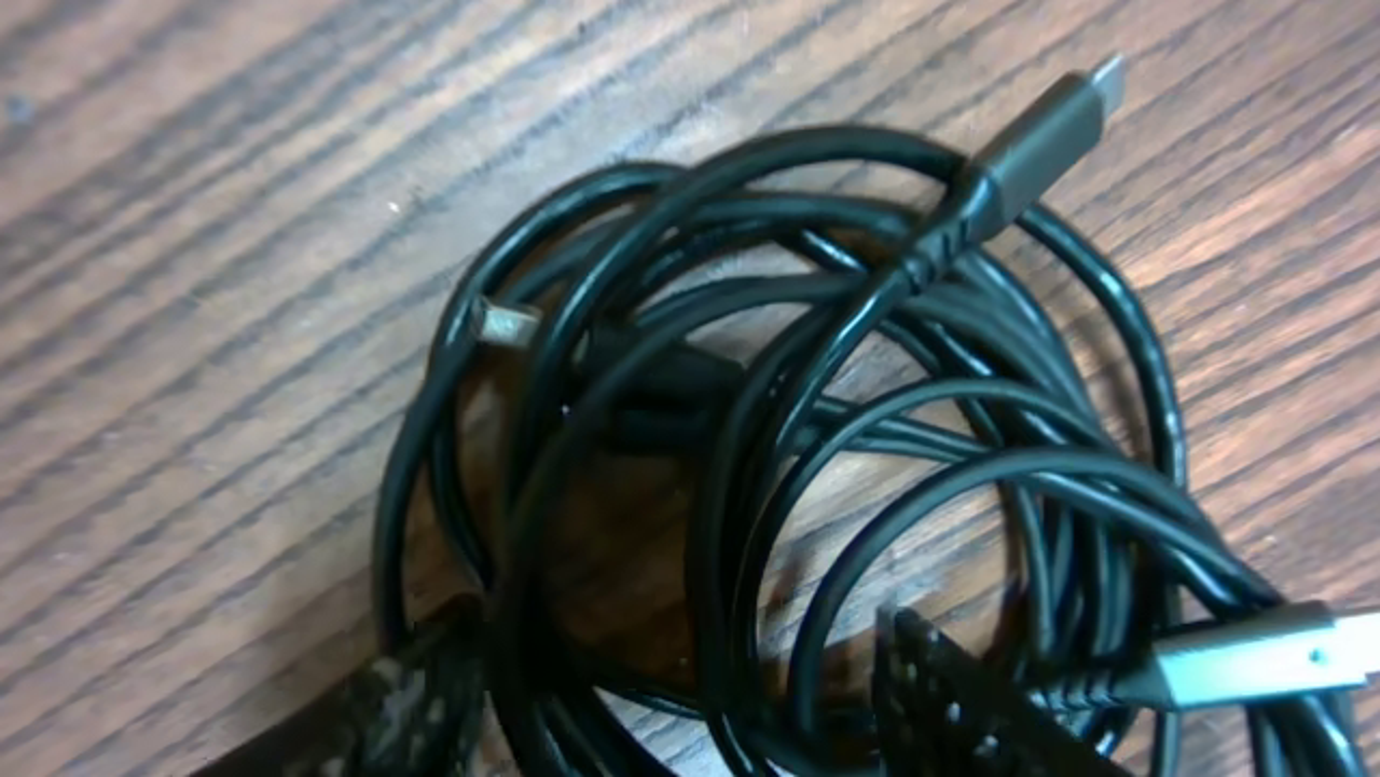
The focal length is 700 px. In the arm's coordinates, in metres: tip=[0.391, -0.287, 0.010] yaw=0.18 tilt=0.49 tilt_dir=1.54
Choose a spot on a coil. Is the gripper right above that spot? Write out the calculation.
Coil: at (798, 411)
Where the gripper would land: (684, 636)
Gap right in the picture: about 0.016 m
Gap up in the picture: about 0.031 m
Picture right, in the arm's axes = (cos(yaw), sin(yaw)) = (cos(0.18), sin(0.18)) = (0.984, 0.179)
Picture up, in the arm's axes = (-sin(yaw), cos(yaw)) = (-0.179, 0.984)
Move = gap right * picture right + gap up * picture up = 0.016 * (0.984, 0.179) + 0.031 * (-0.179, 0.984) = (0.010, 0.033) m
Target = tip + move = (0.391, -0.287) + (0.010, 0.033) = (0.401, -0.254) m
Distance to move = sqrt(0.010^2 + 0.033^2) = 0.034 m
Lined up (within 0.02 m)? 0.034 >= 0.02, so no
